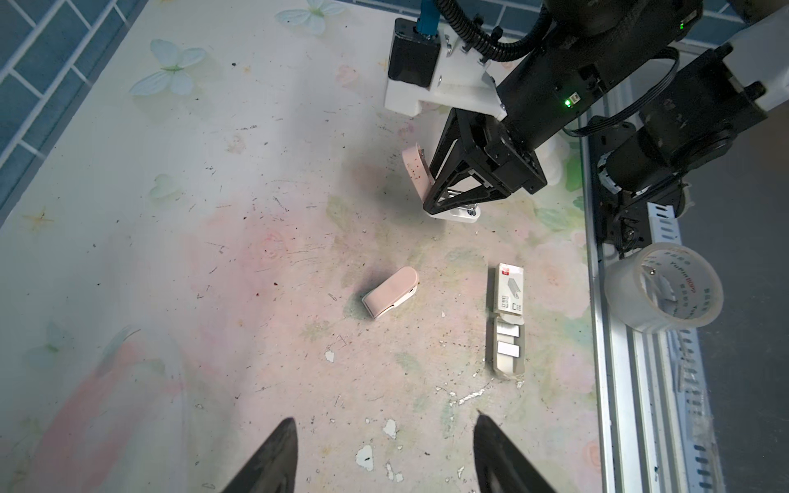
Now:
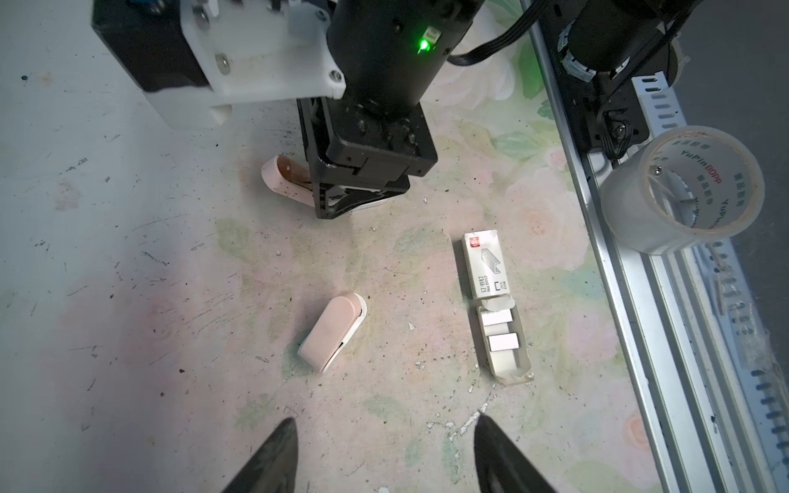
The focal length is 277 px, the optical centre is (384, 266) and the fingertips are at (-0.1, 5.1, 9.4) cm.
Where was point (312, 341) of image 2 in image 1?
[378, 292]
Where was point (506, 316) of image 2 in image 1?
[514, 332]
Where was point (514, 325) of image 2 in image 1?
[519, 340]
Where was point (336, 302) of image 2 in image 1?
[404, 270]
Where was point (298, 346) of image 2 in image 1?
[360, 297]
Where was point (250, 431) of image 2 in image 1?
[309, 342]
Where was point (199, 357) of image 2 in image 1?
[290, 279]
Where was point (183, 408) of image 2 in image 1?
[268, 309]
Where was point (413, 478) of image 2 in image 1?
[415, 421]
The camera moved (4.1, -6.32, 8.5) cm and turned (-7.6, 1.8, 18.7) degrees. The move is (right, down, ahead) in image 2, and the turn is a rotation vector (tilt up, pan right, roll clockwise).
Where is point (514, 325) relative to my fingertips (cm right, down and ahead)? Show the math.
In image 1: (519, 340)
Lens distortion: small
Corrected for the turn = (519, 340) rotated by (7.6, -1.8, -18.7) degrees = (517, 258)
Disparity in y = 258 - 325 = -67 px
Pixels from centre = 258 - 266 = -8 px
Depth = (focal length × move down - pixels from centre × move ahead) / disparity = (277 × (-6.32) - (-8) × 8.5) / (-67) = (-1750.64 - (-68)) / (-67) = -1682.64 / (-67) = 25.1 cm
Right of the camera ≈ 11.8 cm
Down from the camera ≈ 4.9 cm
From the fingertips = (right, down, depth) - fingertips = (11.8, 4.9, 25.1) - (-0.1, 5.1, 9.4) = (11.9, -0.2, 15.7) cm
Between the fingers? no
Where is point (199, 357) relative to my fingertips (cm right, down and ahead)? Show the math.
In image 1: (290, 279)
Lens distortion: small
Corrected for the turn = (290, 279) rotated by (7.6, -1.8, -18.7) degrees = (284, 274)
Disparity in x = 284 - 199 = 85 px
Pixels from centre = 284 - 384 = -100 px
Depth = (focal length × move right - pixels from centre × move ahead) / disparity = (277 × 4.1 - (-100) × 8.5) / 85 = (1135.7 - (-850)) / 85 = 1985.7 / 85 = 23.4 cm
Right of the camera ≈ -15.6 cm
Down from the camera ≈ 7.0 cm
From the fingertips = (right, down, depth) - fingertips = (-15.6, 7.0, 23.4) - (-0.1, 5.1, 9.4) = (-15.5, 1.9, 14.0) cm
Between the fingers? no
